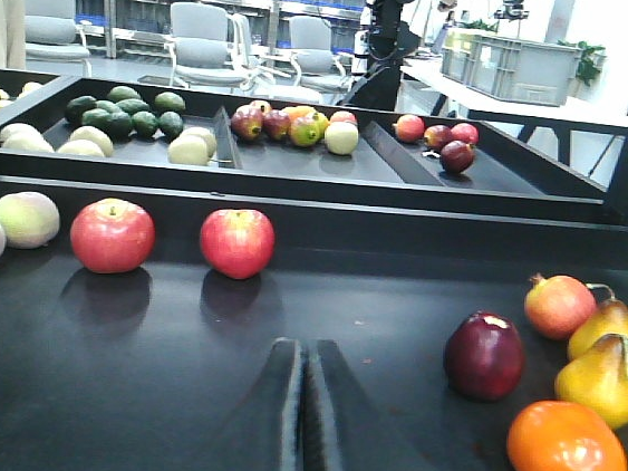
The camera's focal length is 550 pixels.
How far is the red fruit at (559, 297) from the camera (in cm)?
65.3
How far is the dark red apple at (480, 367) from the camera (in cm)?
54.4
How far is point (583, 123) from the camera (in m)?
2.096
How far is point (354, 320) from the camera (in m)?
0.678
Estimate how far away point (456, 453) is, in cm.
49.2
